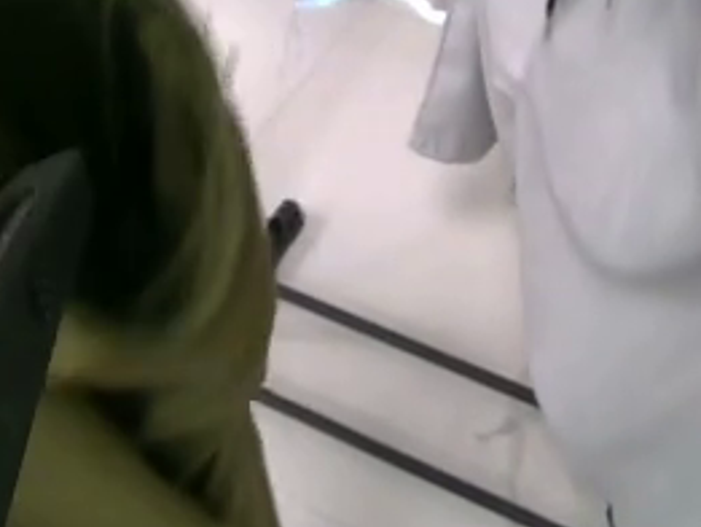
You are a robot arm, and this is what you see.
**Question:** Need the farther of the surface at (431,372) and the surface at (635,439) from the camera.
**Answer:** surface at (431,372)

**Question:** Tell me how far it is between the surface at (431,372) and the surface at (342,504). In cm, please.
**Answer:** 20.5

**Question:** Estimate how far from the lens the surface at (331,485) is. In cm, please.
**Answer:** 108.8

**Question:** Is the surface at (312,393) or is the surface at (565,318) the farther one from the camera?
**Answer:** surface at (312,393)

**Question:** Can you tell how far the surface at (342,504) is from the camera (cm)?
**Answer:** 107.5

**Question:** Quick sanity check: the surface at (339,420) more than 180 centimeters out from the camera? True or false?
**Answer:** False.

